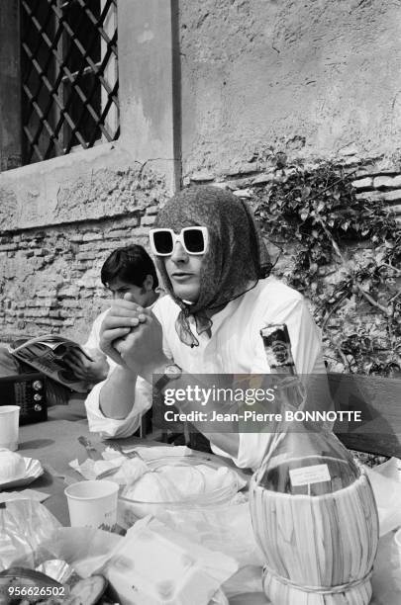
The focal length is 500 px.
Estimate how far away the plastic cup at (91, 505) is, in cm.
90.4
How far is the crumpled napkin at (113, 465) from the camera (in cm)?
122.5
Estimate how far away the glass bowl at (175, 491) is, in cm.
96.1
